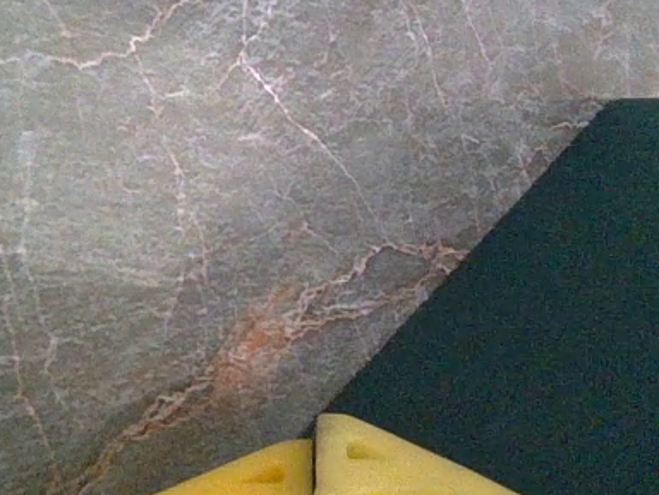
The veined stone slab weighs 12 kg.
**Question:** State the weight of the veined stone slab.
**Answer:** 12 kg

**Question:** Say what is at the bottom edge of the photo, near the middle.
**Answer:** yellow gripper fingers

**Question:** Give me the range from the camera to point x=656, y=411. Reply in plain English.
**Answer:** The depth is 87 mm.

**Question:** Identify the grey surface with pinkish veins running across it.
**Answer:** a marble-like stone surface

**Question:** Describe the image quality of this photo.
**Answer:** grainy and slightly soft

